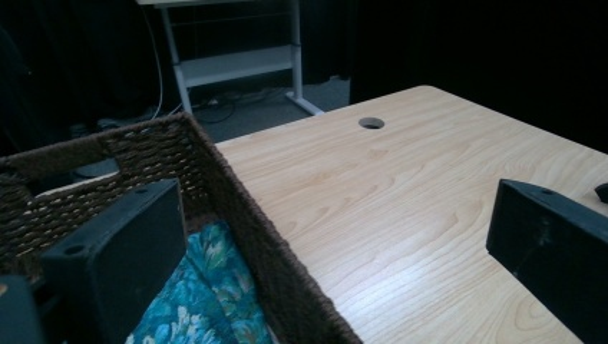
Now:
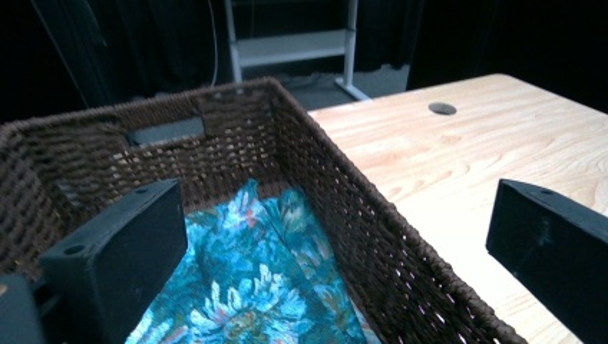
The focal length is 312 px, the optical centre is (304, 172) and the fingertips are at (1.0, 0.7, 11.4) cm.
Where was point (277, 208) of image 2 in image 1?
[199, 244]
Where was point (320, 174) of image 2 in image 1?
[233, 208]
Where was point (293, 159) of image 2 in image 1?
[215, 191]
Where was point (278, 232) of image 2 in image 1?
[200, 270]
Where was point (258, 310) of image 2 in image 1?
out of view
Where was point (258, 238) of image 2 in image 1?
[177, 279]
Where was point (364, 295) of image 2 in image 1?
[286, 325]
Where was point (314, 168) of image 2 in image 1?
[229, 202]
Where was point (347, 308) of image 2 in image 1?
[266, 342]
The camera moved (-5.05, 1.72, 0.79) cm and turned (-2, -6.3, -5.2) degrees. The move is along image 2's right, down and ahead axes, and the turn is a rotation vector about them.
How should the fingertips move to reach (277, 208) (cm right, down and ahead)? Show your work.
Same point in image 1: (199, 244)
Lens distortion: small
Corrected for the turn = (199, 244) rotated by (2, 6.3, 5.2) degrees = (231, 223)
Parallax in x = 231 - 277 = -46 px
Pixels from centre = 231 - 304 = -73 px
Depth = (focal length * move right - pixels from centre * move ahead) / parallax = (312 * (-5.05) - (-73) * 0.79) / (-46) = (-1575.6 - (-57.67)) / (-46) = -1517.93 / (-46) = 33.0 cm
Right of the camera = (x - centre x) * depth / focal length = (277 - 304) * 33.0 / 312 = -2.9 cm
Down from the camera = (y - centre y) * depth / focal length = (208 - 172) * 33.0 / 312 = 3.8 cm
From the fingertips = (right, down, depth) - fingertips = (-2.9, 3.8, 33.0) - (1.0, 0.7, 11.4) = (-3.9, 3.1, 21.6) cm
Between the fingers? no
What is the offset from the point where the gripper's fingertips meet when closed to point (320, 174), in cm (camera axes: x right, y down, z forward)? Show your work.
Same point in image 1: (233, 208)
Lens distortion: small
Corrected for the turn = (233, 208) rotated by (2, 6.3, 5.2) degrees = (266, 192)
Parallax in x = 266 - 320 = -54 px
Pixels from centre = 266 - 304 = -38 px
Depth = (focal length * move right - pixels from centre * move ahead) / parallax = (312 * (-5.05) - (-38) * 0.79) / (-54) = (-1575.6 - (-30.02)) / (-54) = -1545.58 / (-54) = 28.6 cm
Right of the camera = (x - centre x) * depth / focal length = (320 - 304) * 28.6 / 312 = 1.5 cm
Down from the camera = (y - centre y) * depth / focal length = (174 - 172) * 28.6 / 312 = 0.2 cm
From the fingertips = (right, down, depth) - fingertips = (1.5, 0.2, 28.6) - (1.0, 0.7, 11.4) = (0.5, -0.5, 17.2) cm
Between the fingers? no
